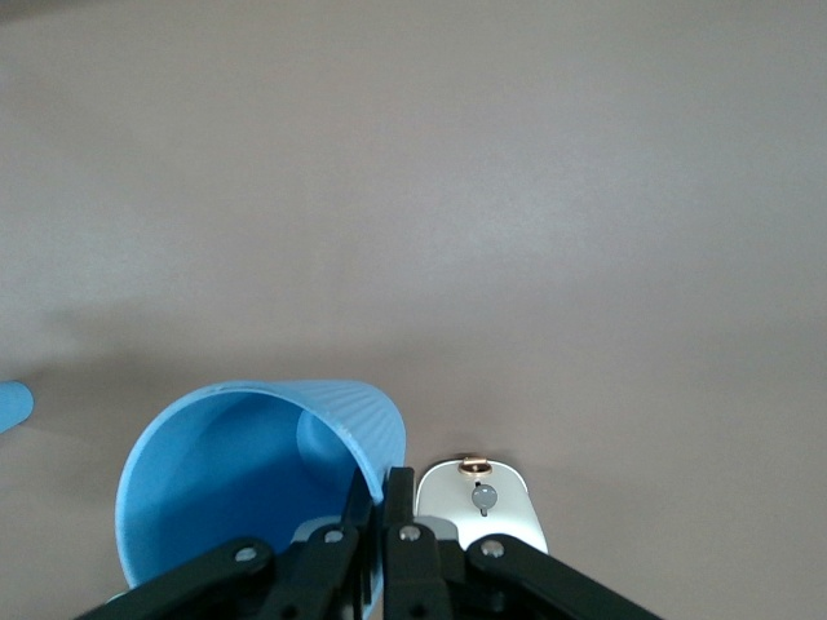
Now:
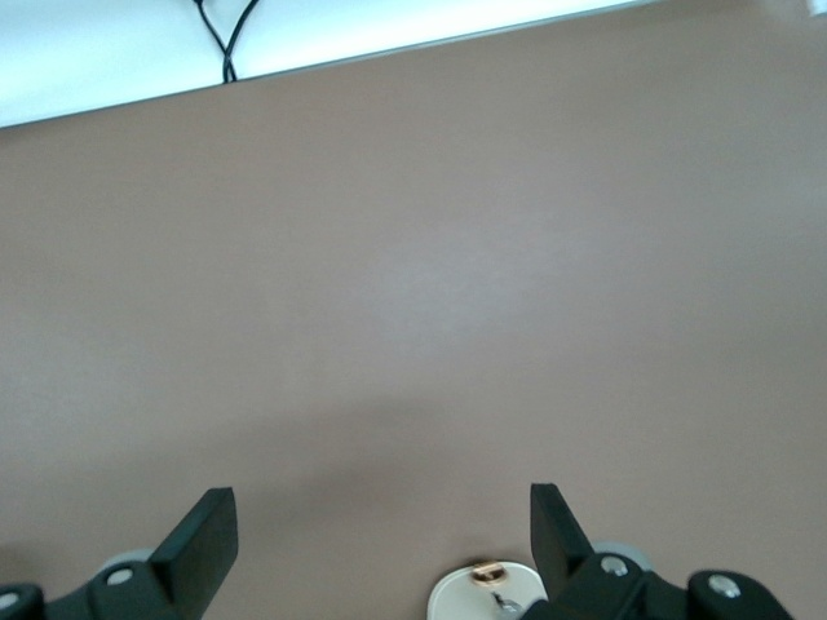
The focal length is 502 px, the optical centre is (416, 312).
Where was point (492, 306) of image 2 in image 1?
[521, 225]
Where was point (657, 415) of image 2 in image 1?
[663, 353]
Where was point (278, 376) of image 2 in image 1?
[310, 263]
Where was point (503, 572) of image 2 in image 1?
[488, 467]
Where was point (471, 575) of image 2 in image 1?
[459, 466]
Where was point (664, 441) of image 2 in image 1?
[666, 378]
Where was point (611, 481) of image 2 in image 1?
[606, 407]
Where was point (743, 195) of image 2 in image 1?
[804, 145]
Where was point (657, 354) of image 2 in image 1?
[675, 295]
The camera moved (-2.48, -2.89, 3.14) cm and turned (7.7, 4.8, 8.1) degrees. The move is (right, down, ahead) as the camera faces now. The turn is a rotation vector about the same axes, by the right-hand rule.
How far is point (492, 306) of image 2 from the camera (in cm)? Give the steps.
In image 1: (521, 225)
Lens distortion: small
Corrected for the turn = (521, 225) rotated by (-7.7, -4.8, -8.1) degrees = (468, 283)
Parallax in x = 468 − 492 = -24 px
Pixels from centre = 468 − 416 = 52 px
Depth = (focal length × move right − pixels from centre × move ahead) / parallax = (502 × (-2.48) − 52 × 3.14) / (-24) = (-1244.96 − 163.28) / (-24) = -1408.24 / (-24) = 58.7 cm
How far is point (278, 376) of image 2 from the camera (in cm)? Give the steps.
In image 1: (310, 263)
Lens distortion: small
Corrected for the turn = (310, 263) rotated by (-7.7, -4.8, -8.1) degrees = (264, 349)
Parallax in y = 349 − 376 = -27 px
Pixels from centre = 349 − 312 = 37 px
Depth = (focal length × move down − pixels from centre × move ahead) / parallax = (502 × (-2.89) − 37 × 3.14) / (-27) = (-1450.78 − 116.18) / (-27) = -1566.96 / (-27) = 58.0 cm
